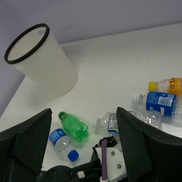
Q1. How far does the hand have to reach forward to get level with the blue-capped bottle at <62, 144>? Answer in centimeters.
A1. Roughly 9.2cm.

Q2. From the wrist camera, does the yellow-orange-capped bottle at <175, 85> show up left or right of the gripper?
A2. Right.

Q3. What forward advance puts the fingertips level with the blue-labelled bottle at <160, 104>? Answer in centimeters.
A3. Roughly 14.1cm.

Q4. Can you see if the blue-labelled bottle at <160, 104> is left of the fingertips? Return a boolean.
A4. False

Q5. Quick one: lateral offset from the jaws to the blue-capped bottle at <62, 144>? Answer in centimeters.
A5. 7.6cm left.

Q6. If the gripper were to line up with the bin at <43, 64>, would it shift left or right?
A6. Left.

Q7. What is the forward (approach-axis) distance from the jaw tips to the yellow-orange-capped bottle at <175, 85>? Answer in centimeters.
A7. Roughly 18.8cm.

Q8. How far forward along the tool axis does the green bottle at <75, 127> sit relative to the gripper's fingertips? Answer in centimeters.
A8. Roughly 12.9cm.

